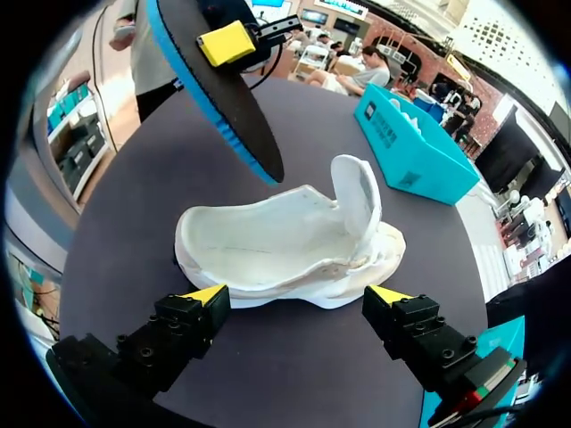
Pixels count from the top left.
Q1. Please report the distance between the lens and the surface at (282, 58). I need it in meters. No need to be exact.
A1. 1.96 meters

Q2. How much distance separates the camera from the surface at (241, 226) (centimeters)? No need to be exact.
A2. 17 centimeters

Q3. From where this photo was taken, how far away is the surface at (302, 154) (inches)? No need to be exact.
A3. 15 inches

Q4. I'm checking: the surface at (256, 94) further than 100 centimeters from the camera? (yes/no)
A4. No

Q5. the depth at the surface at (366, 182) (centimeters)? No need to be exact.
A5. 12 centimeters

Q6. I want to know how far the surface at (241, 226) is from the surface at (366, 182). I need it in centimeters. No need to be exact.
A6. 12 centimeters

